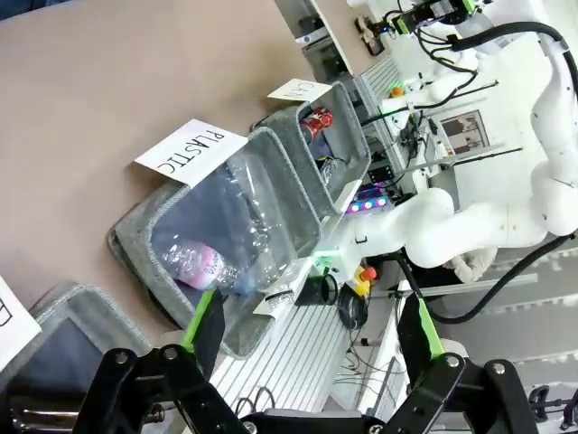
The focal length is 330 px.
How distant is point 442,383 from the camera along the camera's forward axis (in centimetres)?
8.0

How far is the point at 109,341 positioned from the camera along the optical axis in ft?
1.066

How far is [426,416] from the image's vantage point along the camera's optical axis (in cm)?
7.0

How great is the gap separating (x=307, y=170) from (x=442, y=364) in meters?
0.516

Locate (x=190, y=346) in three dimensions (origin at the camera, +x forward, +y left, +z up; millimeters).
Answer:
(104, 31, -42)

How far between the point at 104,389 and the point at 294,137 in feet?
1.717

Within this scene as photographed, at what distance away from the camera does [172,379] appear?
8.7 cm

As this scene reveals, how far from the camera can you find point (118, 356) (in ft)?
0.299

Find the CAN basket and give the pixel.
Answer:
(354,145)

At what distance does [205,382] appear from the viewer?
0.086 meters

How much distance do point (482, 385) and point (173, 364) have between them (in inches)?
3.97

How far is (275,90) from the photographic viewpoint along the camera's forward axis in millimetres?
660

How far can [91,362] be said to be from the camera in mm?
307

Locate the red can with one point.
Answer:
(318,119)

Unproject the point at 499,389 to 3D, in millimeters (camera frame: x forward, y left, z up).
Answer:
(74, -66, -50)
